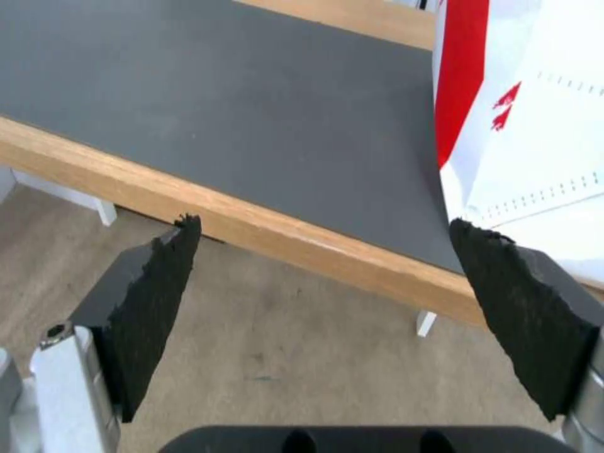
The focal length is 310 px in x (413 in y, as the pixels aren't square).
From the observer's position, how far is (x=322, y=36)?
48.7 centimetres

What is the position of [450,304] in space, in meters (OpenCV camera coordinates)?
(0.113, 0.046, 0.238)

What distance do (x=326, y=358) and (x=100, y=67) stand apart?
905 mm

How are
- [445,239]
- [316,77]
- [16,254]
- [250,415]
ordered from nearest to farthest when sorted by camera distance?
[445,239]
[316,77]
[250,415]
[16,254]

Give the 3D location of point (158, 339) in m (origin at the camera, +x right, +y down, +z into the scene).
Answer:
(-0.044, 0.026, 0.092)

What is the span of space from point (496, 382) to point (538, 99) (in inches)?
47.09

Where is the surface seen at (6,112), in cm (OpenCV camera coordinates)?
(-28.0, -8.1, 28.3)

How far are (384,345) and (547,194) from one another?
0.991m

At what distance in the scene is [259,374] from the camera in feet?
3.211

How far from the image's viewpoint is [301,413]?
930 millimetres

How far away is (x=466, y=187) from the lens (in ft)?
0.749

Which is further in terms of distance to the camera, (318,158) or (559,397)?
(318,158)

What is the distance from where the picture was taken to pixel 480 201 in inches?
8.83

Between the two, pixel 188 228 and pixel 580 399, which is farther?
pixel 188 228

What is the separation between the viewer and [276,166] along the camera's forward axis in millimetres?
279

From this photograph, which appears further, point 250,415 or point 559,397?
point 250,415

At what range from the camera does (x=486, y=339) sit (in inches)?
48.15

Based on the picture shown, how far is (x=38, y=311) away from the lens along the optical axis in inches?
38.67

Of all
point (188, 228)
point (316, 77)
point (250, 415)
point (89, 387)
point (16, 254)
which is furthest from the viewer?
point (16, 254)

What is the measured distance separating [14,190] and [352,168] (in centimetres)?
161.4

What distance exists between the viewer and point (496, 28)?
0.194 meters

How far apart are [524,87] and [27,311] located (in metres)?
1.329

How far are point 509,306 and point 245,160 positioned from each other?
0.227 meters
